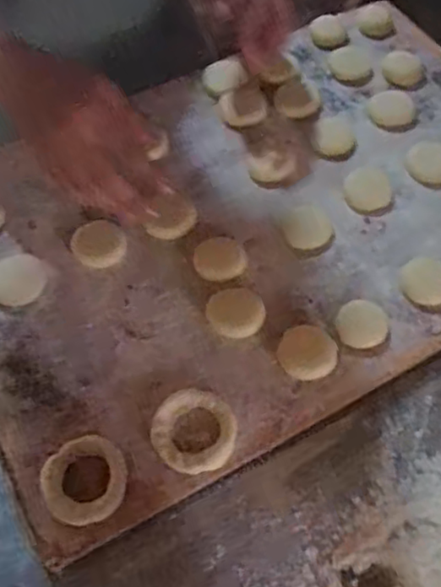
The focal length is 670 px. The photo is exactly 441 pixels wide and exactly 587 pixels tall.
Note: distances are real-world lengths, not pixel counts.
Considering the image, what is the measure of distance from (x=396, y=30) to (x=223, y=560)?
2.045 feet

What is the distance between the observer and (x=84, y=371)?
59.4 cm

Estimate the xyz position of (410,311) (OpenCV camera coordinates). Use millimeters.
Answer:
(174, 17, 600)

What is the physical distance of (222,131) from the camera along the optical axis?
2.443ft

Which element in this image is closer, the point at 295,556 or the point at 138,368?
the point at 295,556

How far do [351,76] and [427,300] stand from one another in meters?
0.301

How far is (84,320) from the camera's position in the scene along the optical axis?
2.038 feet

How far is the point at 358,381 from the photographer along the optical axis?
57.5 cm

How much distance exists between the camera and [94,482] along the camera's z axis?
0.536 meters

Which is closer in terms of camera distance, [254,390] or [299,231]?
[254,390]

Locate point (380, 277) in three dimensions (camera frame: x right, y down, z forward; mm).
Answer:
(151, -15, 617)

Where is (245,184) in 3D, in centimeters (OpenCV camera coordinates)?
(2.6, -11.2, 68.5)

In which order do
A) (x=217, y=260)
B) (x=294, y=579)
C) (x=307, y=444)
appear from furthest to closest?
(x=217, y=260), (x=307, y=444), (x=294, y=579)

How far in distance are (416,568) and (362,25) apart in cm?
61.1

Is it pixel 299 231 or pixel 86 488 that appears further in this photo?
pixel 299 231

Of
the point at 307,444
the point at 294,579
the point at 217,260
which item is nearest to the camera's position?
the point at 294,579

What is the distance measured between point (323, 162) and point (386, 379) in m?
0.240

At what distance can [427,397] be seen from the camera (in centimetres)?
57.2

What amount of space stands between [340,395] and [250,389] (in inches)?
3.06

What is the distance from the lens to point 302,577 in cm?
50.9

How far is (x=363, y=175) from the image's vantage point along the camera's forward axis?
2.200 feet

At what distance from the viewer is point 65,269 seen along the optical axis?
0.661 meters
